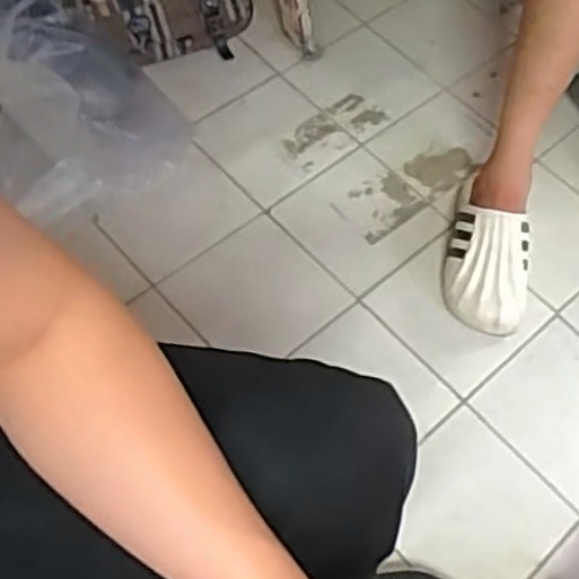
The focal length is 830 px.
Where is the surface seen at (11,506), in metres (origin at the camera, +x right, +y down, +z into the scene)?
(-0.141, 0.110, 0.448)

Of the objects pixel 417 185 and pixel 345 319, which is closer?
pixel 345 319

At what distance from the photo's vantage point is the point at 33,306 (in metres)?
0.399

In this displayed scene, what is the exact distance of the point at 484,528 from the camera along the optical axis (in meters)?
0.985

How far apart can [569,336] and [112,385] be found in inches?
32.99

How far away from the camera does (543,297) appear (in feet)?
3.708

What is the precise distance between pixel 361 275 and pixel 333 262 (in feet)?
0.143

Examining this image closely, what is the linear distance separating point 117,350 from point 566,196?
946mm

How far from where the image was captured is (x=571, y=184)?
4.016ft

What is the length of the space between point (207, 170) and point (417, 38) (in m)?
0.441

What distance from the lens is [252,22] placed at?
4.306ft

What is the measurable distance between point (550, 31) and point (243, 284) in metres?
0.504

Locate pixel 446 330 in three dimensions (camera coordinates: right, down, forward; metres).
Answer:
(0.210, 0.054, 1.104)

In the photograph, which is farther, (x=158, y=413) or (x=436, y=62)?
(x=436, y=62)

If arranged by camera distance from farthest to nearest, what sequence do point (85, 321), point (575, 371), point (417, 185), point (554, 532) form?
point (417, 185) → point (575, 371) → point (554, 532) → point (85, 321)

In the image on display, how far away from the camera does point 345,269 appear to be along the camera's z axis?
1.143 meters

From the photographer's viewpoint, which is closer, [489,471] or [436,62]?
[489,471]

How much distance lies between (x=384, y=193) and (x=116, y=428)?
843 millimetres

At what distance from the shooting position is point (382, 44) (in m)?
1.342

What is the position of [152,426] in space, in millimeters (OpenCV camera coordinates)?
(-68, 68, 431)

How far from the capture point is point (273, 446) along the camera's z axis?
1.615 ft

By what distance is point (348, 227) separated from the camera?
3.868 ft

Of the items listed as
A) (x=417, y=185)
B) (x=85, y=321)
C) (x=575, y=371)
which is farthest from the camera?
(x=417, y=185)
